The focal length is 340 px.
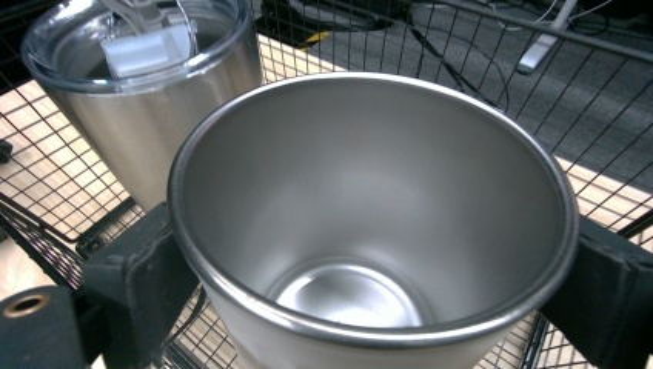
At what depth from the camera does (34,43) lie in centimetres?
12.4

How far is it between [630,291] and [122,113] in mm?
147

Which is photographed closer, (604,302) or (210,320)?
(604,302)

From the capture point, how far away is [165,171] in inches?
5.51

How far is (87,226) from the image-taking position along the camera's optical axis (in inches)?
11.04

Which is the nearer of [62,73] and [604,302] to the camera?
[604,302]

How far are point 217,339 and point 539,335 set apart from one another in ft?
0.716

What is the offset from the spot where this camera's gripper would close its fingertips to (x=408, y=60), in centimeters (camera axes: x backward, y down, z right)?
(-133.6, -55.2, 35.5)

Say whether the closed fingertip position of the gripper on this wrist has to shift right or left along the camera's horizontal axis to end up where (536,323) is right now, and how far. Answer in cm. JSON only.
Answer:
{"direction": "right", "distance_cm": 13.7}

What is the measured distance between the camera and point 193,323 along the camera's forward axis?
0.232m

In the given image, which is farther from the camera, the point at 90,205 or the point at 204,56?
the point at 90,205

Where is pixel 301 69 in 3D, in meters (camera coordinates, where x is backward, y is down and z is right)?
(-0.405, -0.140, -0.029)

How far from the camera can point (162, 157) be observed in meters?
0.135

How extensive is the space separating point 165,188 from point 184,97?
4.8 cm

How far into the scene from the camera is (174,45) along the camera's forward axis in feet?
0.431

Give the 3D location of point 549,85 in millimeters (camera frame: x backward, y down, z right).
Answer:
(-1359, -412, 918)

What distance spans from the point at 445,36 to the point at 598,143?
0.810 meters

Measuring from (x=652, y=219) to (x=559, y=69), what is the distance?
1573mm

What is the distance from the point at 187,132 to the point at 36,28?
6.9 centimetres

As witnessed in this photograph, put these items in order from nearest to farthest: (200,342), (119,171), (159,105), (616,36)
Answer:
(159,105), (119,171), (200,342), (616,36)

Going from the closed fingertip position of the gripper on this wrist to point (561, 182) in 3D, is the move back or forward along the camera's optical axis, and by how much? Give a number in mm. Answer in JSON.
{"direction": "back", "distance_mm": 40}

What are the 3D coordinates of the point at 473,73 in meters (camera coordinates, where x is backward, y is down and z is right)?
(-1.394, -0.473, 0.622)

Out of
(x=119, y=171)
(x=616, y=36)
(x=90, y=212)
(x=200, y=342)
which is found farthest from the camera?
(x=616, y=36)

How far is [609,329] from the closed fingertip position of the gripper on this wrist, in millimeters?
69

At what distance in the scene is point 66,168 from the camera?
31.7 cm

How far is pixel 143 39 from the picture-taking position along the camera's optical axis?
5.12 inches

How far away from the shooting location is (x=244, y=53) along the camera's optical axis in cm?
13.3
